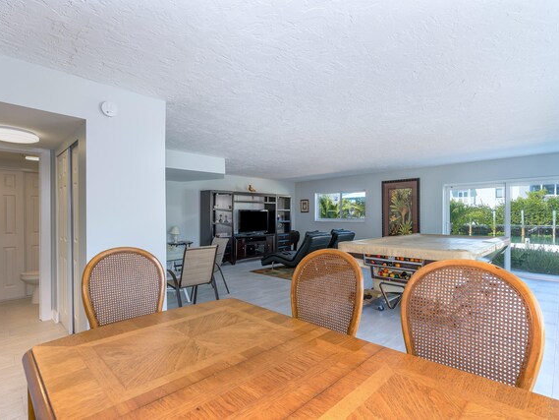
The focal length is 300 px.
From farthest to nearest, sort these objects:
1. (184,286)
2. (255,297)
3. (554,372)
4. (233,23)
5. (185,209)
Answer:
(185,209)
(255,297)
(184,286)
(554,372)
(233,23)

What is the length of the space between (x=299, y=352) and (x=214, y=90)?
2.18 m

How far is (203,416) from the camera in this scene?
0.70 metres

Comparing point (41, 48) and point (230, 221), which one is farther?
point (230, 221)

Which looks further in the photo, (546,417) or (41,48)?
(41,48)

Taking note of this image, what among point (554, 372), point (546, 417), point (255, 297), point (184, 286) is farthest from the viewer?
point (255, 297)

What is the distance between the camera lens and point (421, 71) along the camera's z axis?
7.10ft

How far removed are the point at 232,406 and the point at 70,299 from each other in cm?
282

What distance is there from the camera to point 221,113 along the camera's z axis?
3.09 m

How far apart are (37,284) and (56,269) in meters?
0.85

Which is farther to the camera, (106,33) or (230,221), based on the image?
(230,221)

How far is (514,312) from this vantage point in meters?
0.97

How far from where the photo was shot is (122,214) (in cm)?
241

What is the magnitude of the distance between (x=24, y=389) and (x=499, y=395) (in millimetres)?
2746

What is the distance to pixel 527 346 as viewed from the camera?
930 millimetres

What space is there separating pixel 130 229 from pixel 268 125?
1904mm

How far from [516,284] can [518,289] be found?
2 cm

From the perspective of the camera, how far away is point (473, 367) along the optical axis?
102 centimetres

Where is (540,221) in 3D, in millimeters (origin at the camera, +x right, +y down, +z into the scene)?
(4578, 207, 5277)

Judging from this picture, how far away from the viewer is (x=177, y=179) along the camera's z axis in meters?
6.37

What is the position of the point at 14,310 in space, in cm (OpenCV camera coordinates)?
(-324, 123, 365)

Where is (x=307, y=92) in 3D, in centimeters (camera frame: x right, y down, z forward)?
(23, -100, 256)

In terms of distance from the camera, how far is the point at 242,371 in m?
0.90
